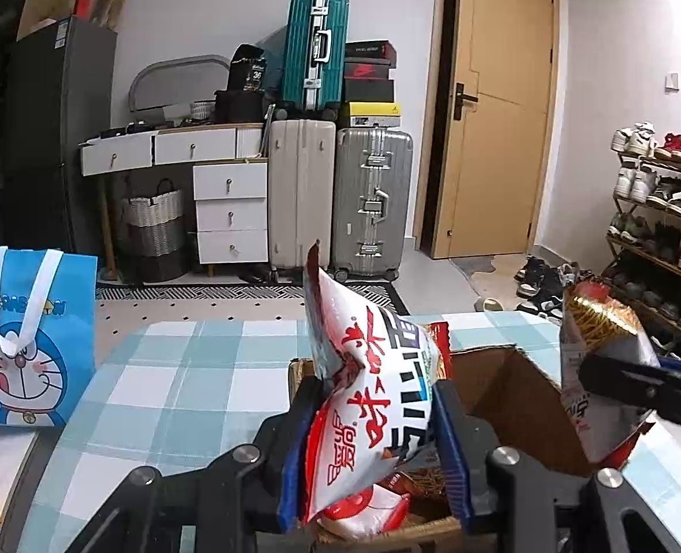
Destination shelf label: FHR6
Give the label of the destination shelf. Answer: FHR6
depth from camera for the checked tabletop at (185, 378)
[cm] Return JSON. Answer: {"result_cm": 49.5}
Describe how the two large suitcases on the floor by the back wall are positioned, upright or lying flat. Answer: Standing upright
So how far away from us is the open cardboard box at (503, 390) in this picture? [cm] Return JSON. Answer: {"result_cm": 37.2}
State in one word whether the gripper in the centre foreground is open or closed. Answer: Closed
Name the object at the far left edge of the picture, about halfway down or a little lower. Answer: It is a blue bag with a cartoon cat face and white handles.
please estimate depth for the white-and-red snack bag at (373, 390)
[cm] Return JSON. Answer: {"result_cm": 9.6}
